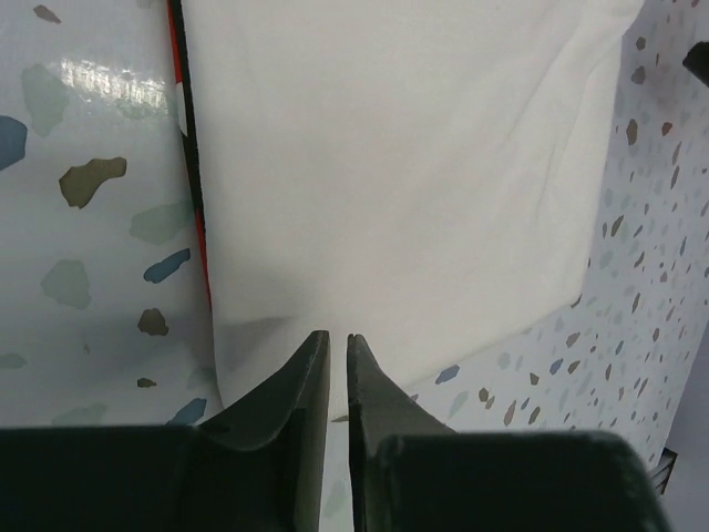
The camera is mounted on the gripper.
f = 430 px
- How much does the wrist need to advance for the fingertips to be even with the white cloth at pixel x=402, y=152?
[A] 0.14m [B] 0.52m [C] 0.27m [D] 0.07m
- D
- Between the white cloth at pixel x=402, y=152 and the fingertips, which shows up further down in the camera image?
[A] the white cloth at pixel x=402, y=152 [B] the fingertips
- B
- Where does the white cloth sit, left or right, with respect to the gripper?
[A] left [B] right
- B
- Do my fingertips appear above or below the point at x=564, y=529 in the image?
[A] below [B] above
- B
